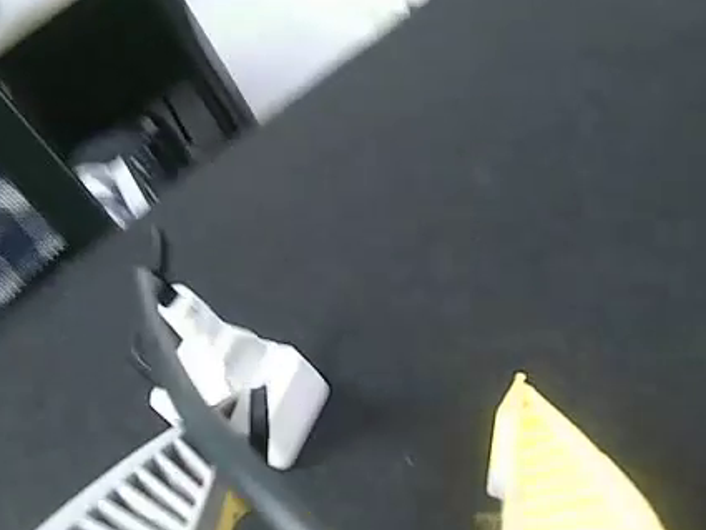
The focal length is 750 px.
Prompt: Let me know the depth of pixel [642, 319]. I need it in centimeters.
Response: 19.6 cm

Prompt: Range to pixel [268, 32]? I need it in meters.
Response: 1.578 m

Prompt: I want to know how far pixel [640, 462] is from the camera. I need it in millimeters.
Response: 168 mm

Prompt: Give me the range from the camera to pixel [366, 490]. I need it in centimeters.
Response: 18.9 cm

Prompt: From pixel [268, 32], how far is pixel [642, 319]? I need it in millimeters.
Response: 1490 mm

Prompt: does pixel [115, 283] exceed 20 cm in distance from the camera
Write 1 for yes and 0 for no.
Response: 1

